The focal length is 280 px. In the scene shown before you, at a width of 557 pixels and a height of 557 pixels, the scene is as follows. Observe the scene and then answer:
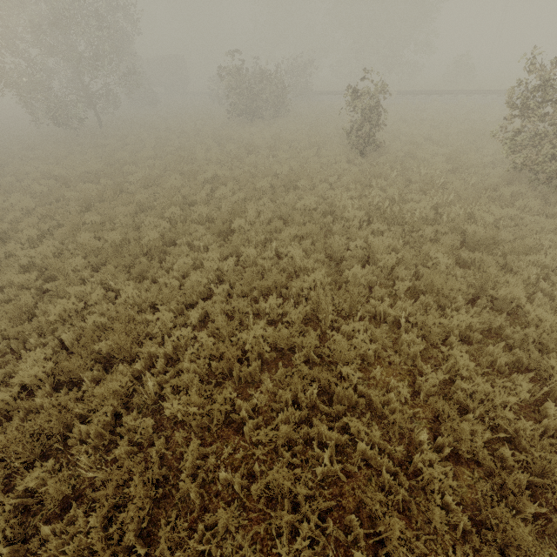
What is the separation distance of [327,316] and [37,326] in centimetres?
645

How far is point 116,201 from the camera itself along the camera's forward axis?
11.2 metres

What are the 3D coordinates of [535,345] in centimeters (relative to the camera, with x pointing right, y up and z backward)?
(444, -116, -480)

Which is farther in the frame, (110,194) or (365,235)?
(110,194)

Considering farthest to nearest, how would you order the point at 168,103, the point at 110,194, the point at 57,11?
1. the point at 168,103
2. the point at 57,11
3. the point at 110,194

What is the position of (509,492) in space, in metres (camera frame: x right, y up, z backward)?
(2.61, -2.42, -3.15)

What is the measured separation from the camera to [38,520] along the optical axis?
3.62m

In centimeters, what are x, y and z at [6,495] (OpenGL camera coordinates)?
(-347, -277, -356)

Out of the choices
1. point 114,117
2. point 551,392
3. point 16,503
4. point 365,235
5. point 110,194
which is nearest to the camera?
point 16,503

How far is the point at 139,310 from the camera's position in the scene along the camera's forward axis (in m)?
6.63

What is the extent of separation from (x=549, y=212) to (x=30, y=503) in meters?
13.1

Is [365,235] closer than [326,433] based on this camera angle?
No

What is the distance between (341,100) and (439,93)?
8426 mm

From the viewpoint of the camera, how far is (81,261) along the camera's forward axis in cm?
761

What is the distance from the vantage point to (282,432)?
146 inches

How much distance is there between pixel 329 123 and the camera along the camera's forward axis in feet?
66.5

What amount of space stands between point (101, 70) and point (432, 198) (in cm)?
2521

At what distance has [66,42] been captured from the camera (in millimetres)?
21250

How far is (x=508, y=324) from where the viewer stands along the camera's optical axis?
5117 millimetres

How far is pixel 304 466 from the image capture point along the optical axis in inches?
152

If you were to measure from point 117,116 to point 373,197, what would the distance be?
33962 mm

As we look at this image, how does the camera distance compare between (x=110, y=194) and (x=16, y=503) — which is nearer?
(x=16, y=503)

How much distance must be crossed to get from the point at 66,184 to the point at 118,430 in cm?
1416
